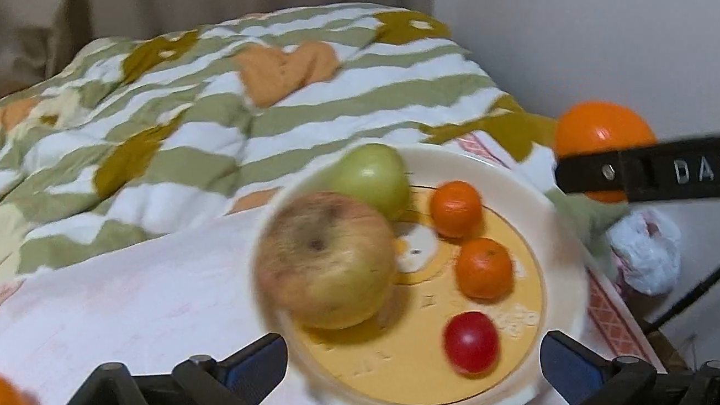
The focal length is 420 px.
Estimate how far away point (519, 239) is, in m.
0.281
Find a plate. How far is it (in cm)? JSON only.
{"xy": [384, 373], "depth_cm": 21.7}
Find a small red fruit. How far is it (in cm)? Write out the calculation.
Position in the image: (470, 333)
Endpoints: (471, 311), (471, 374)
Size in the image = 374 - 311 = 63 px
Physical size ≈ 3.3 cm
Depth = focal length × physical size / size in the image = 420 × 3.3 / 63 = 22.0 cm
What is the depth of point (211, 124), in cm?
59.0
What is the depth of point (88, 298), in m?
0.228
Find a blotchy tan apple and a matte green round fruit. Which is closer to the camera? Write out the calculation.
Blotchy tan apple: at (326, 253), depth ≈ 19.4 cm
Matte green round fruit: at (369, 174), depth ≈ 25.2 cm
Depths: 19.4 < 25.2
Answer: blotchy tan apple
